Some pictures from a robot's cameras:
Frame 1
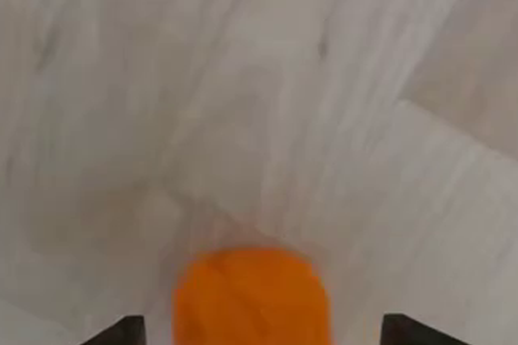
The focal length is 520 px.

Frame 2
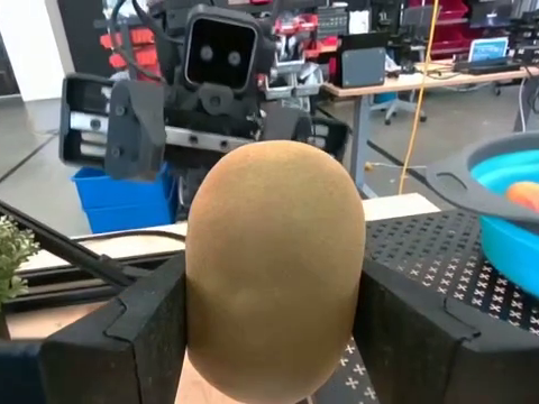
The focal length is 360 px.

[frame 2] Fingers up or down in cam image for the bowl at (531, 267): down
